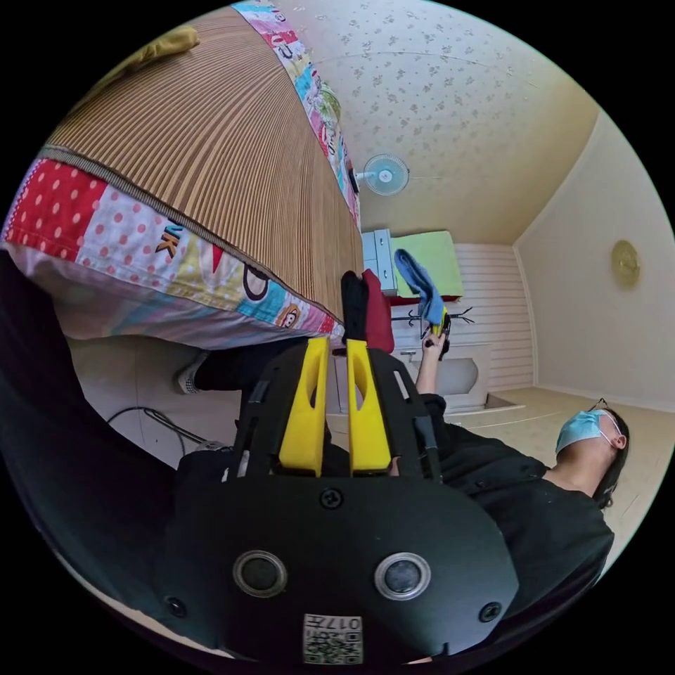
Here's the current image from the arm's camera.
What's the z-distance of the spot at pixel (496,286) from the camera?
2.20m

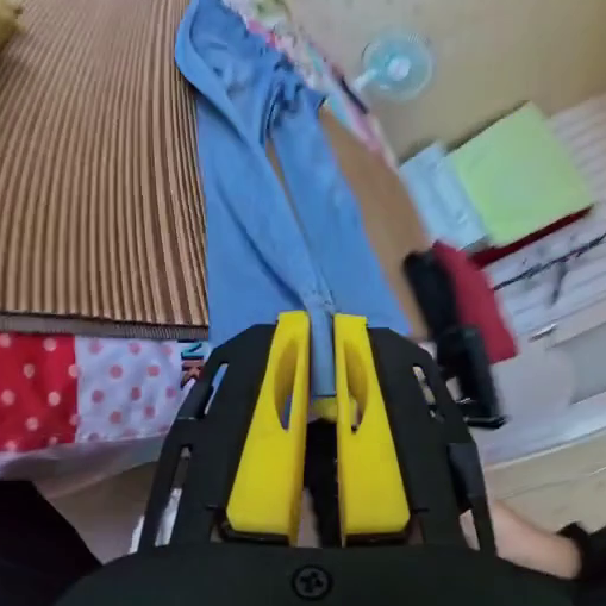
What's the z-distance of the spot at pixel (518,408) from the camera?
1.98m

